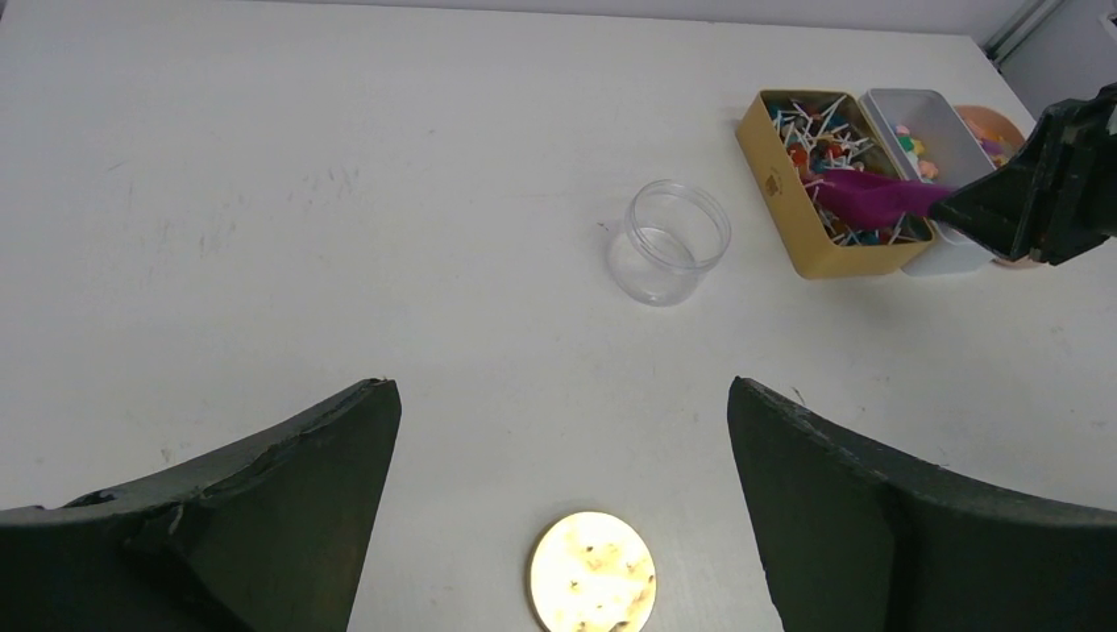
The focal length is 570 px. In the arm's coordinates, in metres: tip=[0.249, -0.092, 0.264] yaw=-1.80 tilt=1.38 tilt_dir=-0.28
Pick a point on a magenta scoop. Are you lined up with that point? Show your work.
Magenta scoop: pixel (871, 198)
Where the gripper would land, going straight down: (482, 533)
Error right in the image ≈ 0.302 m
Error up in the image ≈ 0.267 m
Image right, in the arm's axes = (cos(yaw), sin(yaw)) = (cos(-1.80), sin(-1.80)) = (-0.227, -0.974)
Image up, in the arm's axes = (-sin(yaw), cos(yaw)) = (0.974, -0.227)
Move = error right × image right + error up × image up = 0.302 × (-0.227, -0.974) + 0.267 × (0.974, -0.227) = (0.192, -0.355) m
Target = tip + move = (0.249, -0.092) + (0.192, -0.355) = (0.441, -0.447) m
Length of the move = √(0.192² + (-0.355)²) = 0.404 m
Lined up (within 0.02 m)? 0.404 ≥ 0.02, so no
